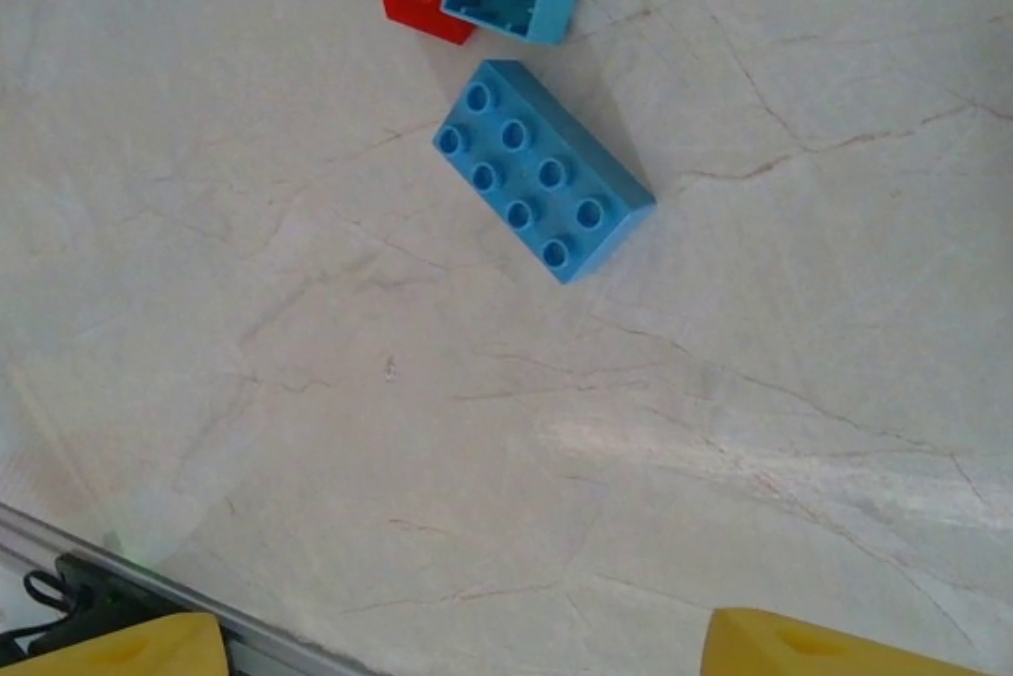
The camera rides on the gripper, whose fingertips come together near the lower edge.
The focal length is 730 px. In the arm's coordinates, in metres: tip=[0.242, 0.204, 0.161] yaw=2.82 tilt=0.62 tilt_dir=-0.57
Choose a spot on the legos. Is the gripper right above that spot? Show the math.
Legos: at (542, 168)
Spot straight below the gripper: (757, 356)
Offset right in the picture ≈ -0.058 m
Offset up in the picture ≈ 0.053 m
Picture right, in the arm's axes = (cos(yaw), sin(yaw)) = (cos(2.82), sin(2.82)) = (-0.949, 0.316)
Picture up, in the arm's axes = (-sin(yaw), cos(yaw)) = (-0.316, -0.949)
Move = offset right × picture right + offset up × picture up = -0.058 × (-0.949, 0.316) + 0.053 × (-0.316, -0.949) = (0.038, -0.069) m
Goal = tip + move = (0.242, 0.204) + (0.038, -0.069) = (0.280, 0.135) m
Length of the move = √(0.038² + (-0.069)²) = 0.079 m
Lined up (within 0.02 m)? 0.079 ≥ 0.02, so no
